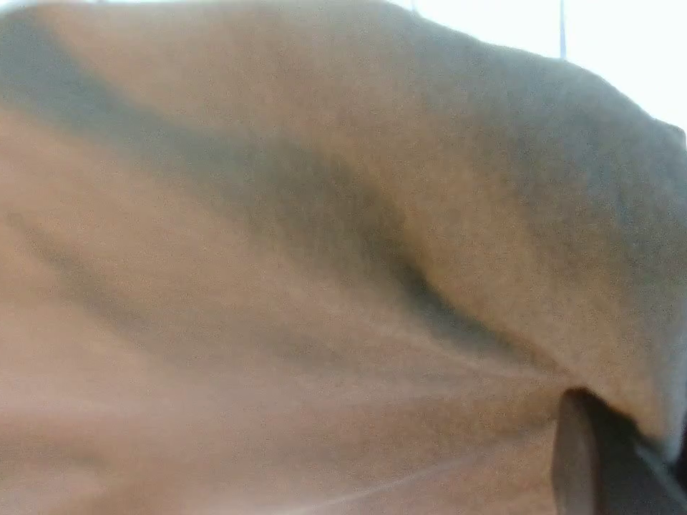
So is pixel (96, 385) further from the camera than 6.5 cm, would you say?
Yes
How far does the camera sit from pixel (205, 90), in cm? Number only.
14.0
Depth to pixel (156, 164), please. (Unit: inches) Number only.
5.5
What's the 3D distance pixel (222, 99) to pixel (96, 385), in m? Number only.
0.071
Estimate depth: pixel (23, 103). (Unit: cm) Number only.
14.6
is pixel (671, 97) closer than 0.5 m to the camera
Yes
